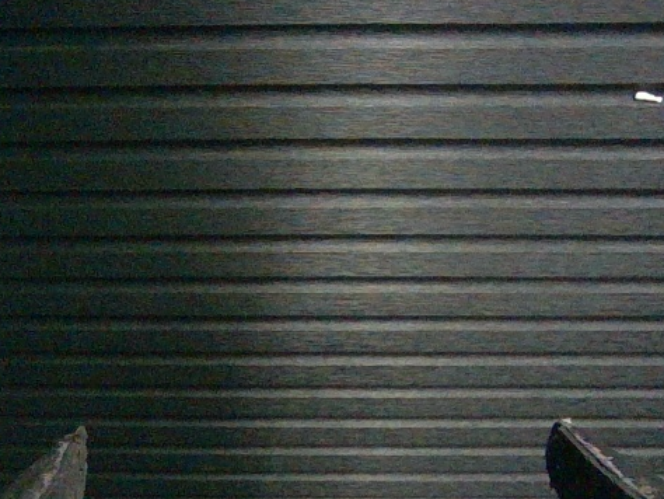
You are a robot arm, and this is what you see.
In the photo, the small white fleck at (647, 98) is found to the right of the gripper.
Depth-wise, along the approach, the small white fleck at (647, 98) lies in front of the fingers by 19 centimeters.
